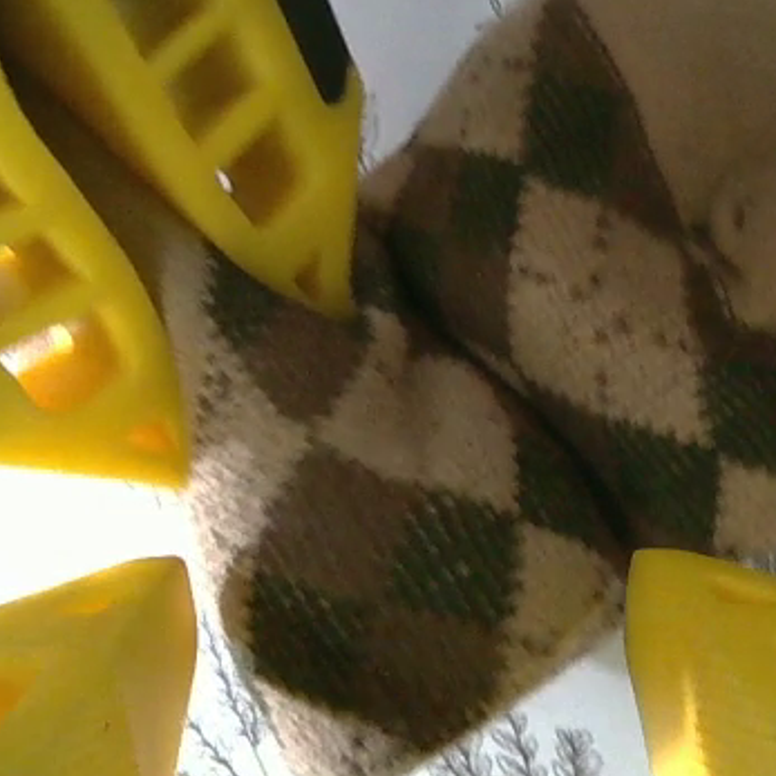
How far is the diamond-checked sock located at (573,332) from the fingertips, broken down into sideways, up-down and forward-back, in meters?
0.020 meters to the right, 0.020 meters up, 0.022 meters forward
